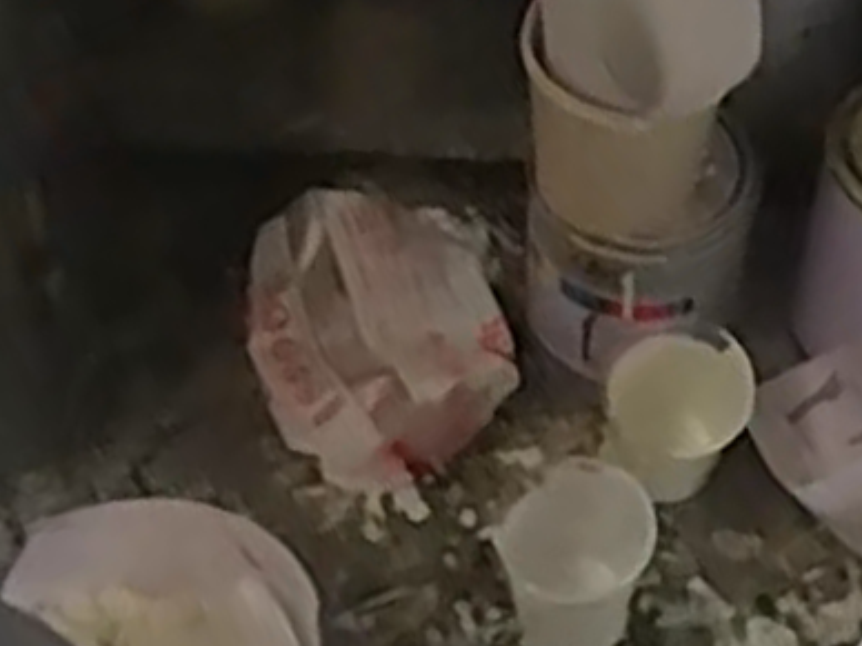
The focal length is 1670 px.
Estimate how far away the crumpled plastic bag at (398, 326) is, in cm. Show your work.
Opposite edges: (376, 192), (376, 495)
Real size ≈ 15.1 cm
Apparent size = 495 − 192 = 303 px
Depth = focal length × real size ÷ apparent size = 1670 × 15.1 ÷ 303 = 83.2 cm
